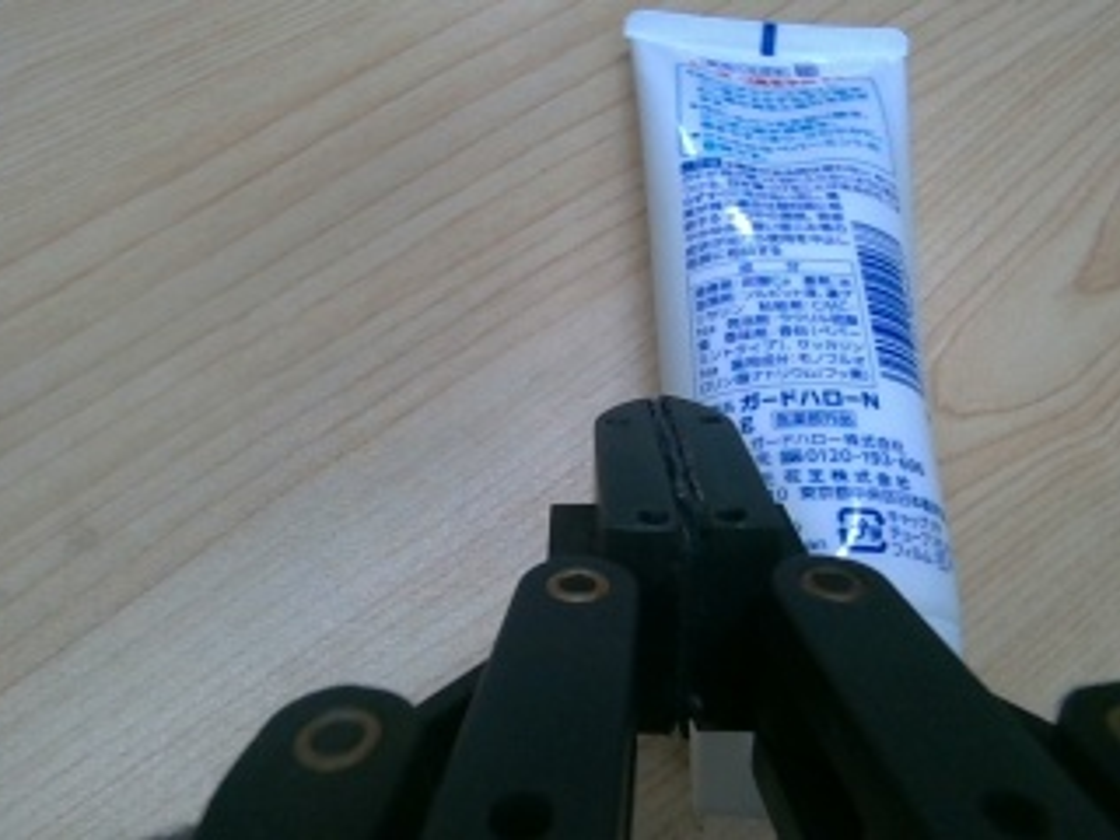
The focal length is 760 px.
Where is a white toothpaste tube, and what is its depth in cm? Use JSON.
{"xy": [771, 96], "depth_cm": 14.8}
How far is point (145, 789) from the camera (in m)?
0.121
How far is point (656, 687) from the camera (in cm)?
7.9
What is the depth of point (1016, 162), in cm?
16.4
